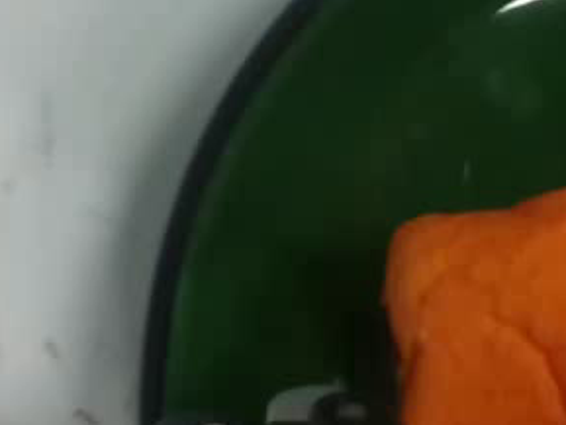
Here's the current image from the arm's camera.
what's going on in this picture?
a lumpy orange object sits on a dark green, shiny round dish with a dark rim, on a whitish surface with a few marks.

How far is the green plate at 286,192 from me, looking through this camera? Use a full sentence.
In camera coordinates, the green plate at 286,192 has a depth of 239 millimetres.

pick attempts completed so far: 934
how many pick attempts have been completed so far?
934 pick attempts have been completed so far.

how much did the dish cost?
can't tell from a photo

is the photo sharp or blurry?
pretty blurry

